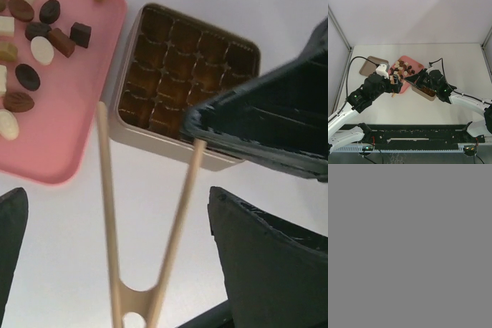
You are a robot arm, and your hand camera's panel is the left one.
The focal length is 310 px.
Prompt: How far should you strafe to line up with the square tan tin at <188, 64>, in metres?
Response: right: 0.095

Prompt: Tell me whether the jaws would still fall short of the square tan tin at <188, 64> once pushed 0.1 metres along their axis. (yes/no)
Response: Yes

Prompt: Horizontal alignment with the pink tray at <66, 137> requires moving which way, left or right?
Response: left

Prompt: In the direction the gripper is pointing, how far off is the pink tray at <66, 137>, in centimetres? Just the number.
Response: 18.6

